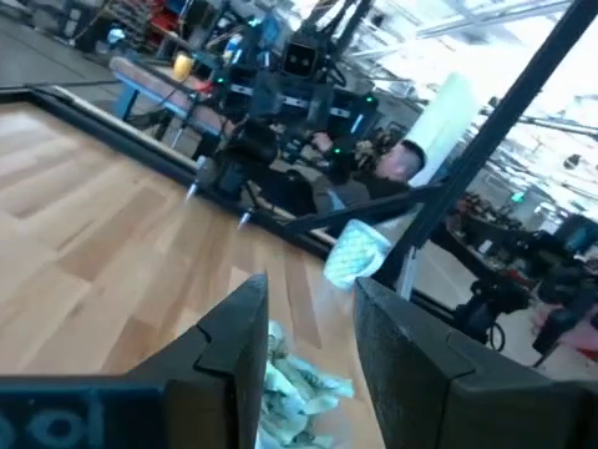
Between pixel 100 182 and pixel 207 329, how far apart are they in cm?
54.6

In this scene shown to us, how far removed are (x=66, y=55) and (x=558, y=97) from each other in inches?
192.88

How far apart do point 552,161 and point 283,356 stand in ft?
15.58

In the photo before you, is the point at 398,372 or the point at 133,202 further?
the point at 133,202

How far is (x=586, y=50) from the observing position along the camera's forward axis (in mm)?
3980

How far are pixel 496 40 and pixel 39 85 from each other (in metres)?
4.68

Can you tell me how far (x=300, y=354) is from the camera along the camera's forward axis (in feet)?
1.50

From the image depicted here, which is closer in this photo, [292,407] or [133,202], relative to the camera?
[292,407]

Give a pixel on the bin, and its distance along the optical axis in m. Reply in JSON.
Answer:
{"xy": [355, 256], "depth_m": 0.695}

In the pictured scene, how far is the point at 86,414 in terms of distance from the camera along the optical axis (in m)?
0.03

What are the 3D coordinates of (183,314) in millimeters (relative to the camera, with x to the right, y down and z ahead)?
(-117, 91, 401)

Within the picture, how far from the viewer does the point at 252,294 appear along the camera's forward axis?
0.307 ft

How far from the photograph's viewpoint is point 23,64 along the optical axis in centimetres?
277.1

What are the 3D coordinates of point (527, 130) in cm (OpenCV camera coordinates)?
(239.0, -98.4, 432.5)

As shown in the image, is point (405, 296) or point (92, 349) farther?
point (405, 296)

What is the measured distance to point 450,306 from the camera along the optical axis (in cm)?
93.5

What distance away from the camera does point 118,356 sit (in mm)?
310

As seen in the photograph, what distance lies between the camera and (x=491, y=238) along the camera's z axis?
0.92 m
